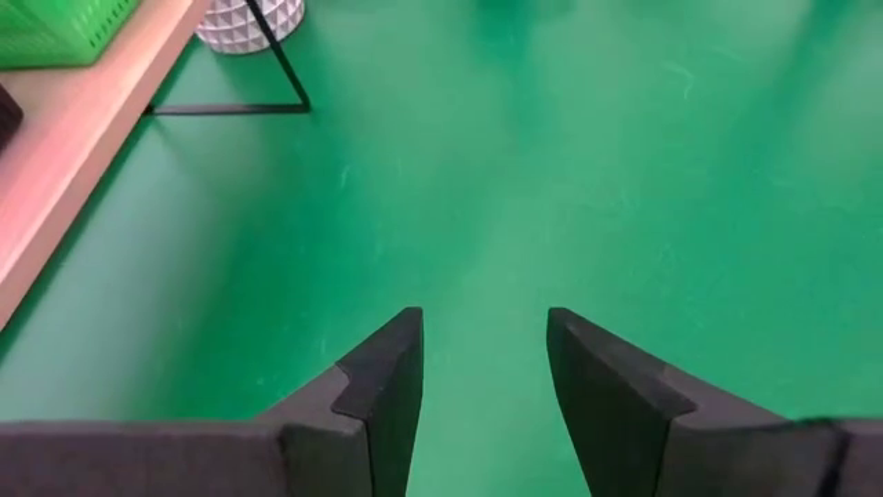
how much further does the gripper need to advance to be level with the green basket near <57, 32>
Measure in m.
0.181 m
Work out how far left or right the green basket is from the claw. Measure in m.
left by 0.231 m
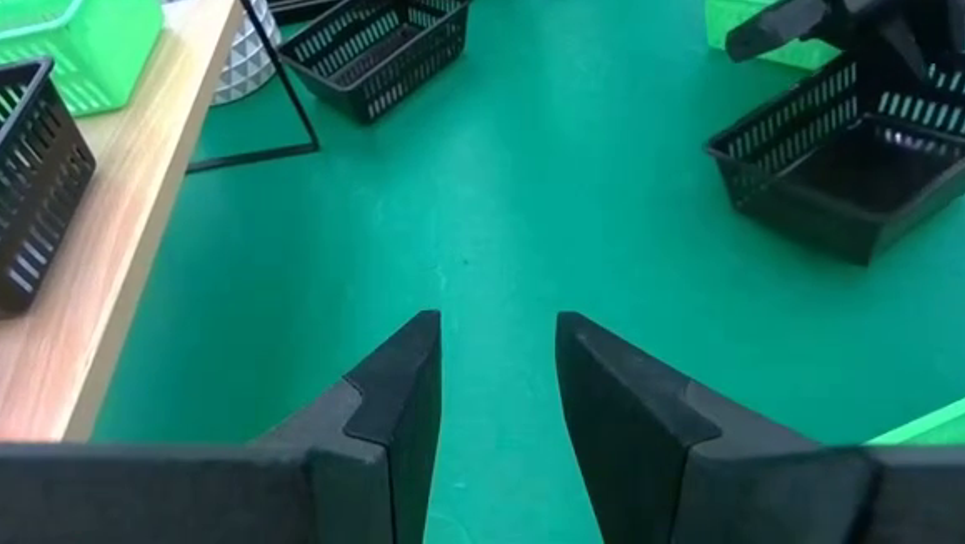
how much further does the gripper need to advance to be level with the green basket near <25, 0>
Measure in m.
0.273 m
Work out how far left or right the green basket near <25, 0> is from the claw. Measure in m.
left by 0.277 m
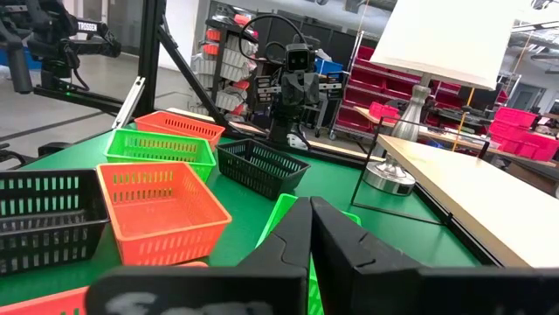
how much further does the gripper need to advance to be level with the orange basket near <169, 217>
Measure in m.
0.223 m
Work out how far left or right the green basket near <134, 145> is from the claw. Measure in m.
left by 0.257 m
